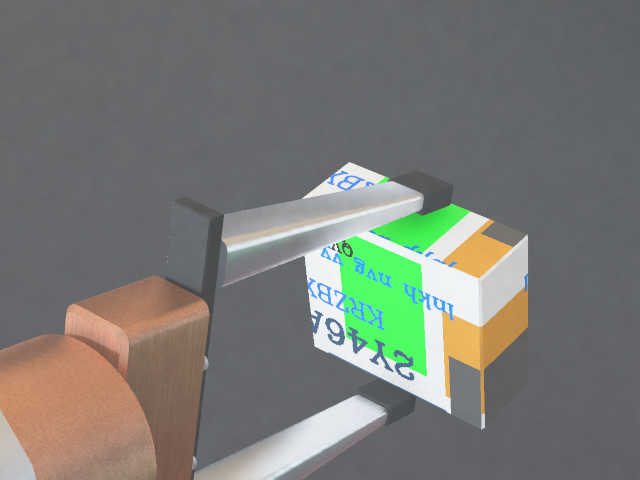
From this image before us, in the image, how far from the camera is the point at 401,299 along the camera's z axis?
0.540 m

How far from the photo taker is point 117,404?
0.412 m

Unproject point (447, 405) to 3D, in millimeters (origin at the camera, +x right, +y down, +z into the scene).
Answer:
(46, 59, 556)

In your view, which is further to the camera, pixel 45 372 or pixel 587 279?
pixel 587 279

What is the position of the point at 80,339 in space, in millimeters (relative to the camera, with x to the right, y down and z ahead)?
(-66, 28, 430)

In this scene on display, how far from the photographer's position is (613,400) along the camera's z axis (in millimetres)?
1679

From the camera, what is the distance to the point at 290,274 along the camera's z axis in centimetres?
168.8

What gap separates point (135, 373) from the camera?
0.426 m

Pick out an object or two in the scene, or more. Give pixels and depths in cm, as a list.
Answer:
- box (426, 304): 53.3 cm

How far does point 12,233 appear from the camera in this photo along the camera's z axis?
1.677m

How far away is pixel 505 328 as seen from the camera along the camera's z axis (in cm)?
53.5

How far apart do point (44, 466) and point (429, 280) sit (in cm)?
17.7

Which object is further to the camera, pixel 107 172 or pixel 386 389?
pixel 107 172

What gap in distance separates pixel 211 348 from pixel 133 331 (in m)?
1.245

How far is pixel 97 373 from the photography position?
1.360 feet

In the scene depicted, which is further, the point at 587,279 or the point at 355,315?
the point at 587,279

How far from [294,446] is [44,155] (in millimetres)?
1223
